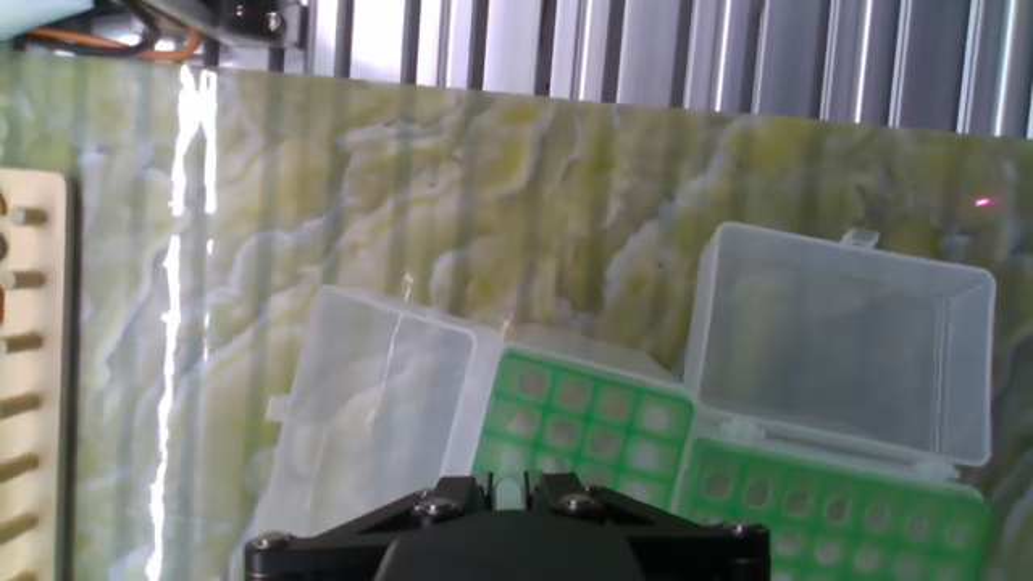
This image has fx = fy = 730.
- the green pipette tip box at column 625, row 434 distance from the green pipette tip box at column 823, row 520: 89mm
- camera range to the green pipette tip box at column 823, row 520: 303mm
